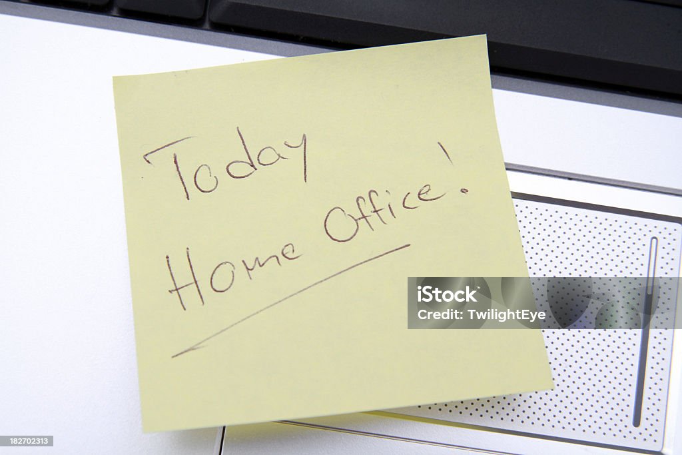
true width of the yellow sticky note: 7.7 centimeters
